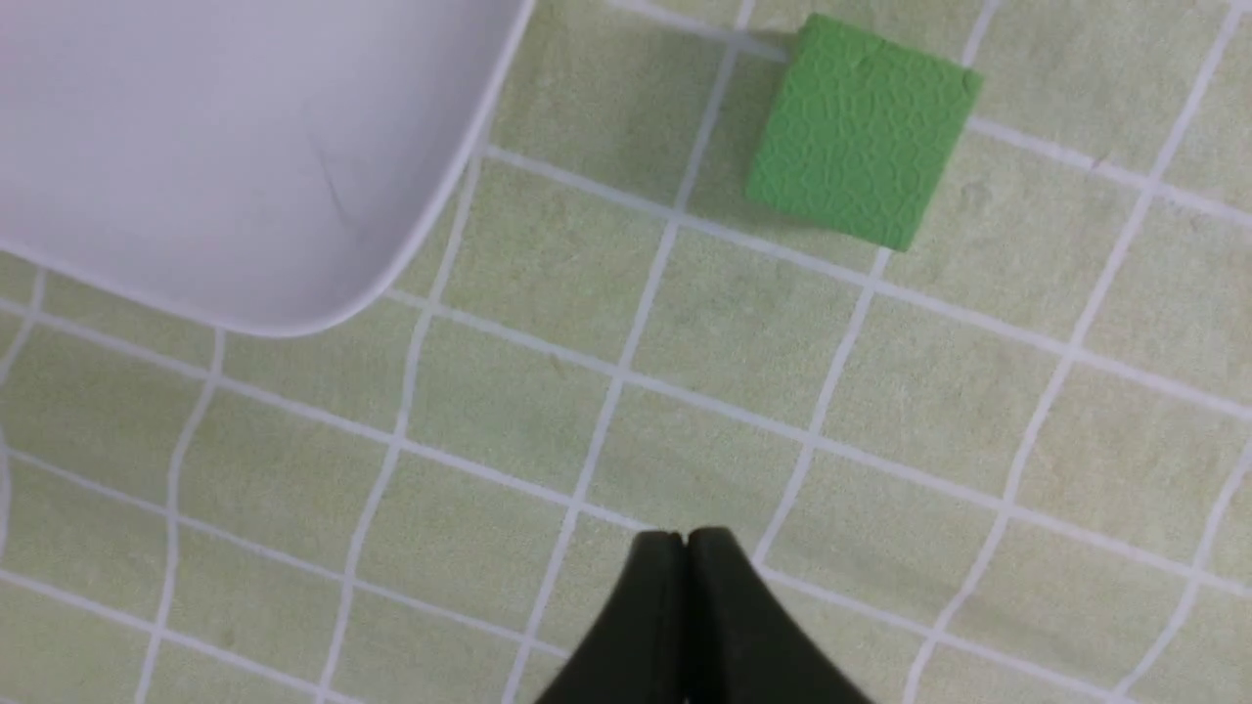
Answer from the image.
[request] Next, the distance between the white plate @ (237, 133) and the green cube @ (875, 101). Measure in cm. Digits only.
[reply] 14.2
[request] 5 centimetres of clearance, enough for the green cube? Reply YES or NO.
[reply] YES
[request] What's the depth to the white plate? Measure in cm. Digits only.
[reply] 20.5
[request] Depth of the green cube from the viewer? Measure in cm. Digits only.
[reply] 16.3
